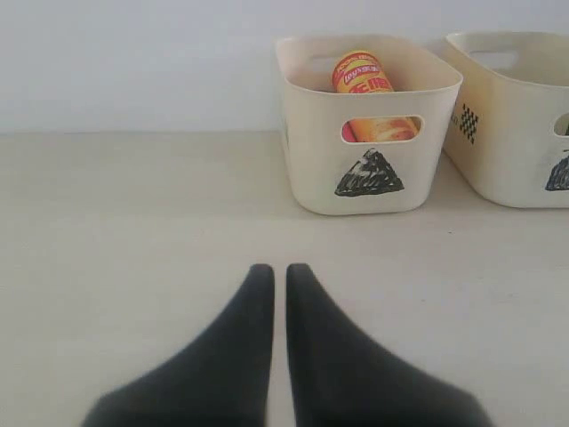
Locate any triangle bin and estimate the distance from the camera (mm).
column 311, row 170, 461 mm

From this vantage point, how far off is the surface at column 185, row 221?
477 mm

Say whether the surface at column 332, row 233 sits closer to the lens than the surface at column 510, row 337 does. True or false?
false

